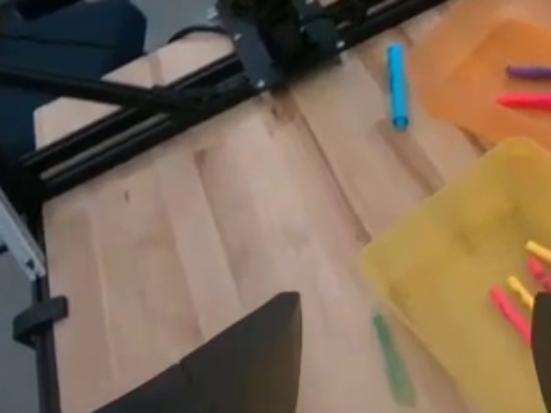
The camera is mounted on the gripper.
Distance of the spot at pixel (401,41) from the lens?
[a] 0.672 metres
[b] 0.322 metres
[a]
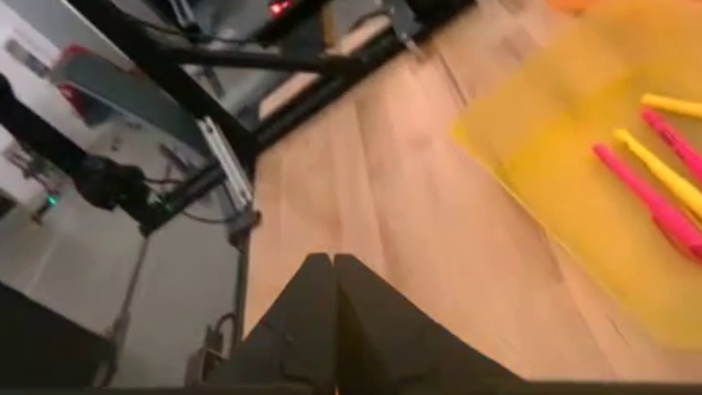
Distance of the spot at pixel (666,170) from the lens?
[a] 0.189 metres
[b] 0.404 metres
[c] 0.277 metres
[d] 0.130 metres
[b]
